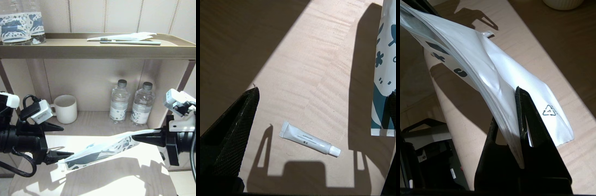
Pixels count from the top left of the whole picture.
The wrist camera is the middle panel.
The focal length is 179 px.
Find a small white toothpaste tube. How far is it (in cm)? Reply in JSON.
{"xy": [309, 139], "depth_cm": 20.2}
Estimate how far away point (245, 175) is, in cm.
19.4
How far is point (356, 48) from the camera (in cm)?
25.8
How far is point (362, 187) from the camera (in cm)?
19.8
